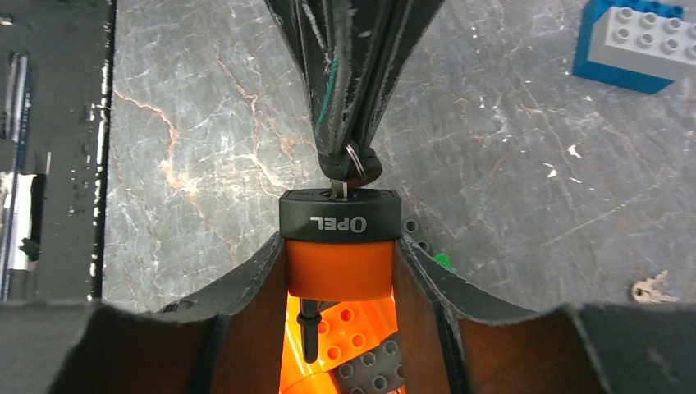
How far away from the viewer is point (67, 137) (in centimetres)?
26.7

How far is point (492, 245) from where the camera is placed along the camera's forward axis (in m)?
0.252

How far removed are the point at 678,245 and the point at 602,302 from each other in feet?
0.234

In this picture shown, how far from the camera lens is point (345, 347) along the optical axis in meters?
0.209

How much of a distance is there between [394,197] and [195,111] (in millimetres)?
204

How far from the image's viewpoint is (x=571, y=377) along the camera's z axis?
3.6 centimetres

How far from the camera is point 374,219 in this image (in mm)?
128

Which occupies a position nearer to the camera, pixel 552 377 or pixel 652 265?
pixel 552 377

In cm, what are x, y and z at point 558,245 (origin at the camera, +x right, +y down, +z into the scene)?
(15.1, 3.4, 25.1)

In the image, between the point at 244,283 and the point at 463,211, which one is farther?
the point at 463,211

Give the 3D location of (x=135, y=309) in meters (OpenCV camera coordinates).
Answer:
(-0.145, 0.077, 0.243)

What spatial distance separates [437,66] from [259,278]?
243 mm

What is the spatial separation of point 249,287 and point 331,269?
49 millimetres

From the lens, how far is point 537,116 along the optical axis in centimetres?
27.1

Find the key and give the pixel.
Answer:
[349,174]

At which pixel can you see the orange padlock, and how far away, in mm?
(338,214), 127 mm

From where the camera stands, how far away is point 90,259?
25.0cm

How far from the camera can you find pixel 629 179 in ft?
0.857

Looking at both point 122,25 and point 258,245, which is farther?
point 122,25
